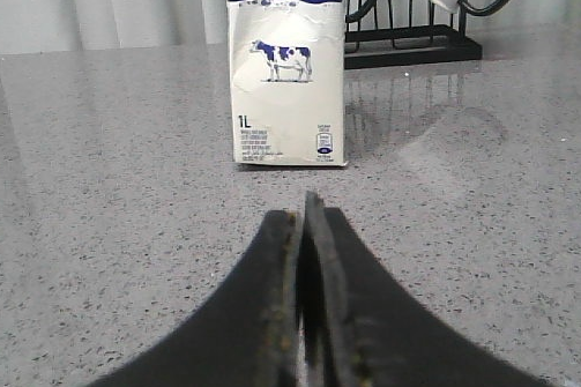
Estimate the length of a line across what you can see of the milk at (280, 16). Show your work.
Physical span ≈ 7.0 cm
Opposite edges: (229, 16), (343, 16)
Span in pixels = 343 − 229 = 114 px
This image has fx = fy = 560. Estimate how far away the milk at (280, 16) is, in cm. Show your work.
Depth = focal length × physical span ÷ span in pixels = 560 × 7.0 ÷ 114 = 34.4 cm
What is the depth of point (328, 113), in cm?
36.4
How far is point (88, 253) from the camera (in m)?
0.303
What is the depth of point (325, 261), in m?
0.094
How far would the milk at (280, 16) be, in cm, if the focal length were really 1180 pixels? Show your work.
Depth = focal length × physical span ÷ span in pixels = 1180 × 7.0 ÷ 114 = 72.5 cm
